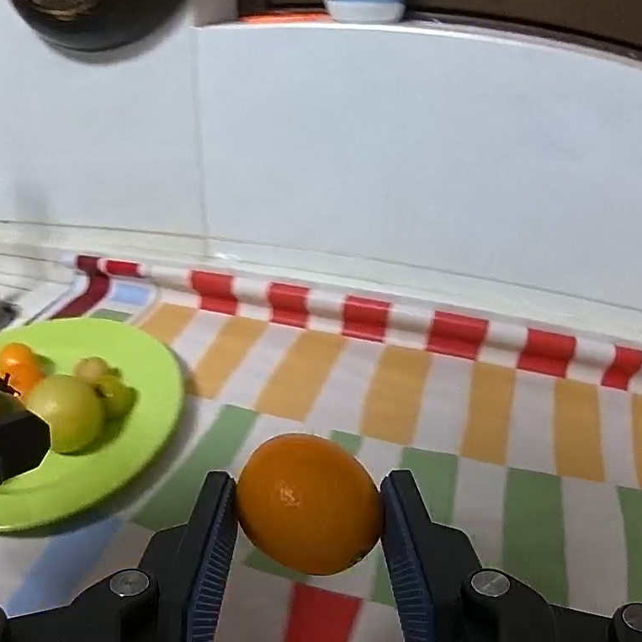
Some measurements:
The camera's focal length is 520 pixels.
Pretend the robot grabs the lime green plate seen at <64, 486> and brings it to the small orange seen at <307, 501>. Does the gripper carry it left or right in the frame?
right

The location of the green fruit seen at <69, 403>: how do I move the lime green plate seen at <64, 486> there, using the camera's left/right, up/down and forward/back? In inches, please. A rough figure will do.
right 0, up 2 and forward 0

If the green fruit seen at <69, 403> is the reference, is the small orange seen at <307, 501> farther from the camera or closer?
closer

